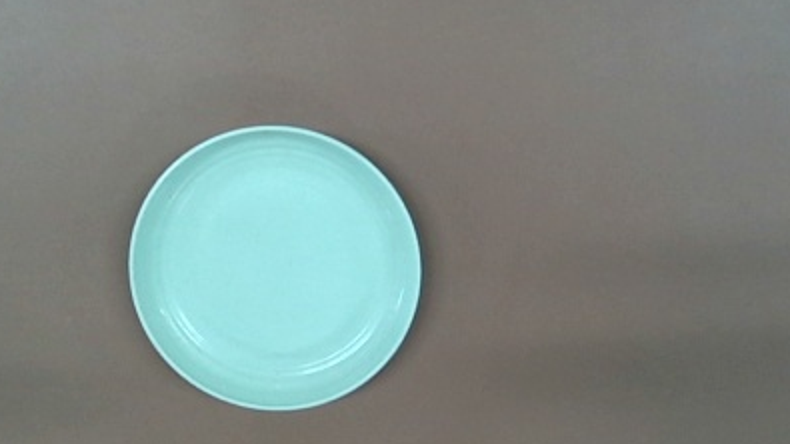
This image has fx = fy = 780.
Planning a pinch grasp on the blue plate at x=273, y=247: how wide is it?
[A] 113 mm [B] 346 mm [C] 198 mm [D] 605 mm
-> C
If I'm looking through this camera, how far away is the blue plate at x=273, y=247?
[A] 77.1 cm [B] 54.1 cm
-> B
